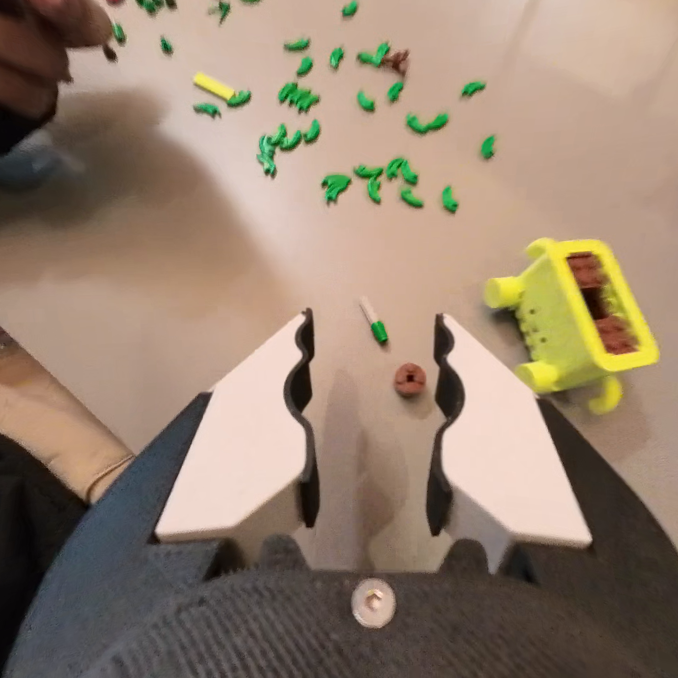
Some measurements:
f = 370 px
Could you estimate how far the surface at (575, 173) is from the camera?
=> The depth is 23.0 cm.
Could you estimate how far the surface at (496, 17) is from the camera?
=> The depth is 28.2 cm.
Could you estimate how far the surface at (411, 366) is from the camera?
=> The depth is 18.5 cm.
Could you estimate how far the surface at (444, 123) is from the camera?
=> The depth is 24.9 cm.
